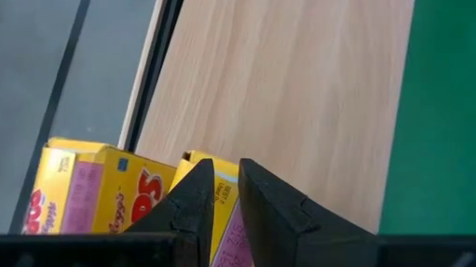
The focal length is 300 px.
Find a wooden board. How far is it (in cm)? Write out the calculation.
Location: (278, 89)
Edges: (167, 53), (398, 90)
Size in pixels = √((398 - 167)² + (90 - 53)²) = 234 px
Real size ≈ 19.1 cm
Distance from the camera = focal length × real size / size in pixels = 300 × 19.1 / 234 = 24.5 cm
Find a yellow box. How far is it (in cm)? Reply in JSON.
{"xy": [102, 185], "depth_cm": 13.4}
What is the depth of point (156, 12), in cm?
35.8
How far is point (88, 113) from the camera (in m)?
1.426
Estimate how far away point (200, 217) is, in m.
0.065
